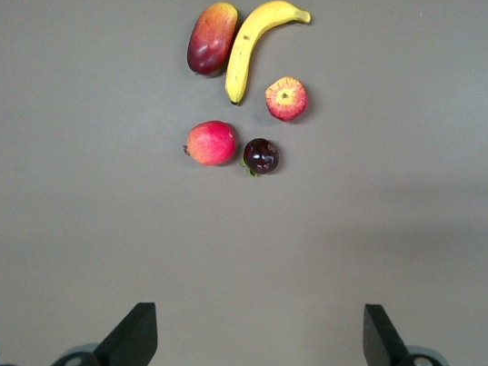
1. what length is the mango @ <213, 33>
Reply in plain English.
Around 115 millimeters, longest side.
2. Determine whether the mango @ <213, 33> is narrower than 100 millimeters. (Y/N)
Y
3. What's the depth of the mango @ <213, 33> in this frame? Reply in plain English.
557 millimeters from the camera.
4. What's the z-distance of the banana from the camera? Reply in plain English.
Approximately 564 millimeters.
